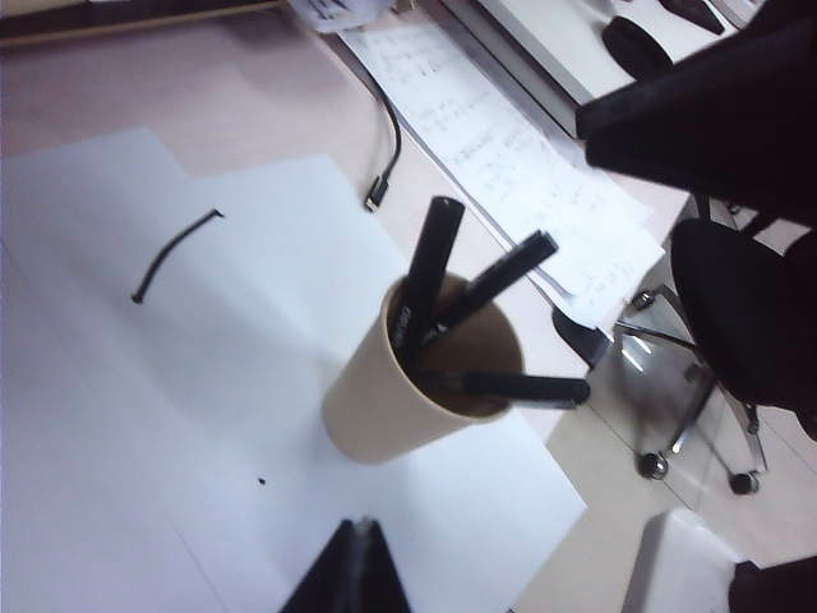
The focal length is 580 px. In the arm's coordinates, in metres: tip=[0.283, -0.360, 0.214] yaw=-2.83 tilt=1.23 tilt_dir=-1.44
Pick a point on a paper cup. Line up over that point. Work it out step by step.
Paper cup: at (384, 409)
Spot straight below the gripper: below the image
Gap right in the image ≈ 0.054 m
Gap up in the image ≈ 0.096 m
Image right, in the arm's axes = (cos(yaw), sin(yaw)) = (cos(-2.83), sin(-2.83)) = (-0.952, -0.307)
Image up, in the arm's axes = (-sin(yaw), cos(yaw)) = (0.307, -0.952)
Move = gap right × image right + gap up × image up = 0.054 × (-0.952, -0.307) + 0.096 × (0.307, -0.952) = (-0.022, -0.108) m
Goal = tip + move = (0.283, -0.360) + (-0.022, -0.108) = (0.261, -0.468) m
Distance to move = √((-0.022)² + (-0.108)²) = 0.110 m
Lined up before the move (within 0.02 m)? 0.110 ≥ 0.02, so no
